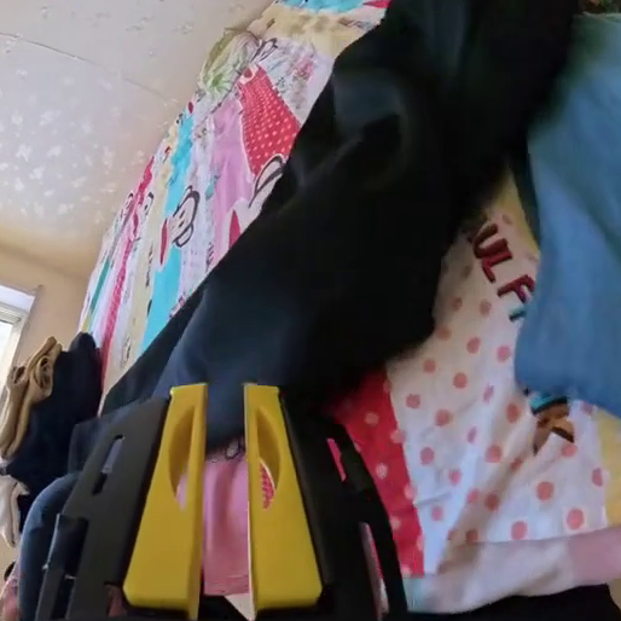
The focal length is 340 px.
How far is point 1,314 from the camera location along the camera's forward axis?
147.5cm

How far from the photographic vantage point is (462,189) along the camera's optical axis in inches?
7.88

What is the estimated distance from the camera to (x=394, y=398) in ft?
0.603

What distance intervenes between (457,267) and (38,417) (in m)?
0.755

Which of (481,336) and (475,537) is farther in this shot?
(481,336)

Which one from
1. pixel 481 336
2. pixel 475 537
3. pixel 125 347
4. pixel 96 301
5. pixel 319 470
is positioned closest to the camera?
pixel 319 470

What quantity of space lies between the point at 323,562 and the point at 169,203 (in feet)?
2.800

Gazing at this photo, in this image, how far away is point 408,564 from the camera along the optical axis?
0.143 metres

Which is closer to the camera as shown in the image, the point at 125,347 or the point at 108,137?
the point at 125,347

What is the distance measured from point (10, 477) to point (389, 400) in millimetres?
838

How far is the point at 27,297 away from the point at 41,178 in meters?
0.712

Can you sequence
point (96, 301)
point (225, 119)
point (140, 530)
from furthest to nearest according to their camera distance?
1. point (96, 301)
2. point (225, 119)
3. point (140, 530)

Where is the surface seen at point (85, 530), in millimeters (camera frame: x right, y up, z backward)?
(-47, -47, -51)

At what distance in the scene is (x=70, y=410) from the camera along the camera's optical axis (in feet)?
1.901

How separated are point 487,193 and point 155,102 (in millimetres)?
1501

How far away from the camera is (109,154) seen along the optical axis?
1354 mm

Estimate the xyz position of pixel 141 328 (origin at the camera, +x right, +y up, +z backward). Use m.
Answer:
(-0.305, -0.023, -0.572)

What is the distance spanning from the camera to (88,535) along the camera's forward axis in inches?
1.93

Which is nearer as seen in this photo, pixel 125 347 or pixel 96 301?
pixel 125 347

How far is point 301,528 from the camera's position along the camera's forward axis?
65mm

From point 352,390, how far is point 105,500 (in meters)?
0.161

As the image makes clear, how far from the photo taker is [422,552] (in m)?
0.141

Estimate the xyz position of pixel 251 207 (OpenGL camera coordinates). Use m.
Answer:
(-0.069, 0.134, -0.433)
